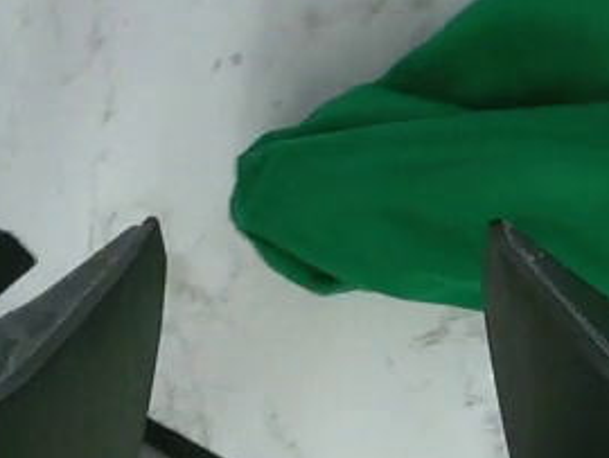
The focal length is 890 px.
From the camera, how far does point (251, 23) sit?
35.9 cm

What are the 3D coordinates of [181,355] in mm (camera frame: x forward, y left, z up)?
(422, 57, -58)

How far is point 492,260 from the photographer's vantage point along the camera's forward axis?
0.472 ft

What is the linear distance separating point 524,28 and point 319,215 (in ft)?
0.287

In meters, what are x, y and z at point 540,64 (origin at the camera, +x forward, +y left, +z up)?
(0.266, -0.073, 0.051)

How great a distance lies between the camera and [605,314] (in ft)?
0.337

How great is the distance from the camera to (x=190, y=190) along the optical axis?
0.398m

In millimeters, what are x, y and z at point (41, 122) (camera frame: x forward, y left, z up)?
(442, 131, 54)

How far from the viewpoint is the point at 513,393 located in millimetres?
130

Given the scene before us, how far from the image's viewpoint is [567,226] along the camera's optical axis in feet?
0.820

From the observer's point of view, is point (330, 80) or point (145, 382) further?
point (330, 80)

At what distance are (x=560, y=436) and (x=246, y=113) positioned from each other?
28.1 centimetres

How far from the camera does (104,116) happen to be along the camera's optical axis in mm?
416

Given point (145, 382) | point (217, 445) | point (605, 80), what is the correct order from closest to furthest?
point (145, 382) < point (605, 80) < point (217, 445)

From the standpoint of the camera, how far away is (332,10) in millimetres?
337

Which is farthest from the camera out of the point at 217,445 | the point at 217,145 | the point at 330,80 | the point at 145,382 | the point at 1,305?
the point at 1,305

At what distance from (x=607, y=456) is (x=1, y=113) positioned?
1.386 feet

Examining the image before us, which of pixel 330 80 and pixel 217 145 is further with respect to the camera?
pixel 217 145

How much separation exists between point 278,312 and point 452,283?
0.122m

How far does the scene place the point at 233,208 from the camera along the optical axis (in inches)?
11.92

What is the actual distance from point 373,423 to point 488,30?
0.174 metres

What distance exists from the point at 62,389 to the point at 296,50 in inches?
10.55

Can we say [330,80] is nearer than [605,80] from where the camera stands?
No
